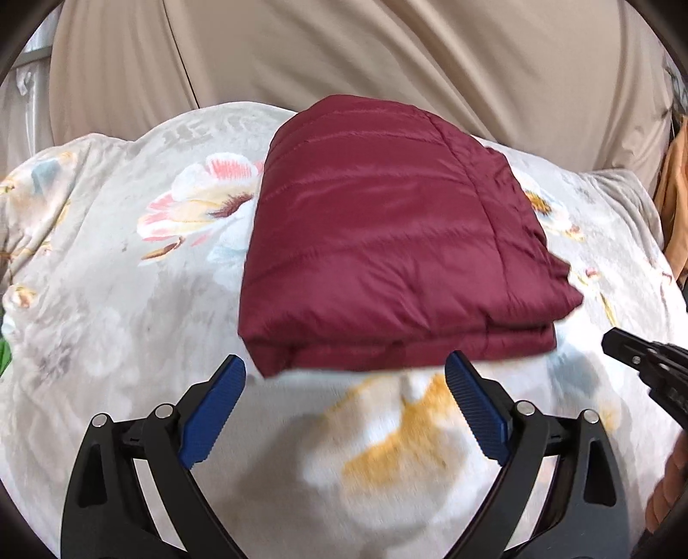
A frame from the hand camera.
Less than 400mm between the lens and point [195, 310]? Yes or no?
Yes.
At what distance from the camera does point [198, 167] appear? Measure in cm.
34.2
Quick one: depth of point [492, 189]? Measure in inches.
7.5
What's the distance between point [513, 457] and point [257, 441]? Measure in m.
0.138
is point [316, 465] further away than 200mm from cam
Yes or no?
No.
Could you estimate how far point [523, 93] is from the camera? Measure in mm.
352
